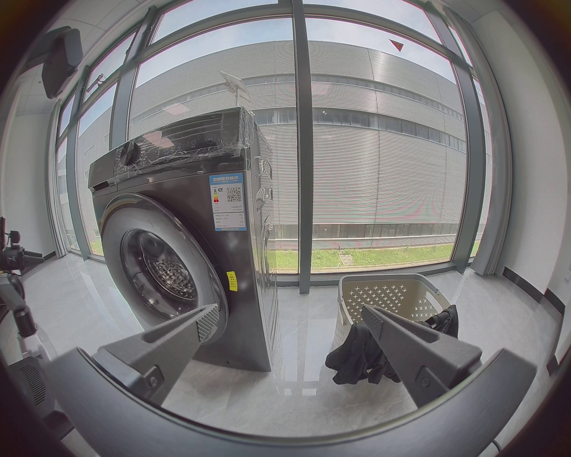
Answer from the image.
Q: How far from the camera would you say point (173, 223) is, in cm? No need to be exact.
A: 24cm
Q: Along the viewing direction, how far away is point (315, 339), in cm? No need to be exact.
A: 61cm
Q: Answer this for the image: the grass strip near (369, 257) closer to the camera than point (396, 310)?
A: nope
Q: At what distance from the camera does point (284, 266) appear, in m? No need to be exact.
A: 1.04m
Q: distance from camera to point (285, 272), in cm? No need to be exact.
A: 106cm
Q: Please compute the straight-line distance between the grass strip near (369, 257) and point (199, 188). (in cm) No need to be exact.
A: 111cm
